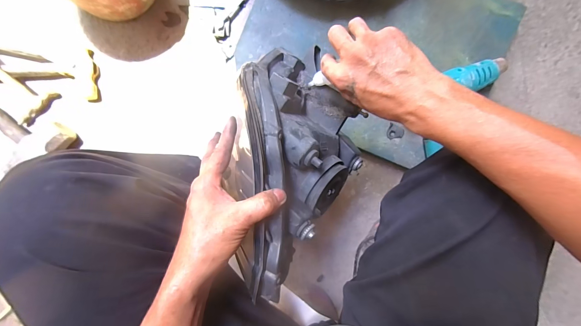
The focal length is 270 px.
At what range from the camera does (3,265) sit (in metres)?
0.211

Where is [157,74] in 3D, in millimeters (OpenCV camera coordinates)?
(-323, -216, 649)

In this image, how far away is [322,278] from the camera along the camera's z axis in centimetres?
66.0

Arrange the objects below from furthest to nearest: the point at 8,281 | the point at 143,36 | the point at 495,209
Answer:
the point at 143,36, the point at 495,209, the point at 8,281

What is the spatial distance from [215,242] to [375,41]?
0.251 metres

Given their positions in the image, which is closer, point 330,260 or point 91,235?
point 91,235

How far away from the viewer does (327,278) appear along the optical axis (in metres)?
0.661

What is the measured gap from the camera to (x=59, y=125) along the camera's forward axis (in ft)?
1.987

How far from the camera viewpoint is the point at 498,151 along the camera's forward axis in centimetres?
22.3

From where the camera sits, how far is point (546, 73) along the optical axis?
654 mm

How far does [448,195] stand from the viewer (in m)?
0.294

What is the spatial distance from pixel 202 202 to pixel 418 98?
0.233 meters

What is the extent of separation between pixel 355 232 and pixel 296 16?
0.529 metres

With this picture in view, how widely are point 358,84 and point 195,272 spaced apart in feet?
0.796

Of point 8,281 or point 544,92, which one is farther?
point 544,92

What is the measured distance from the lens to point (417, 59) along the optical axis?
265 mm

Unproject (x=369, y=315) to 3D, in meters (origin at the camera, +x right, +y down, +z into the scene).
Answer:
(0.104, 0.202, 0.353)

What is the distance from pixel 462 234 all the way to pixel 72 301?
0.367 meters

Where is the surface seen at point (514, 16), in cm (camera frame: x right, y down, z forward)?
(50.5, -33.1, 60.2)

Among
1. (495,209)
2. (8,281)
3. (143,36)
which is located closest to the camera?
(8,281)

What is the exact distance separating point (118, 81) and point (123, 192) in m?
0.526

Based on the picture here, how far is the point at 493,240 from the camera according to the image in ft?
0.869

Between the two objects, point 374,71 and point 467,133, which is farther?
point 374,71
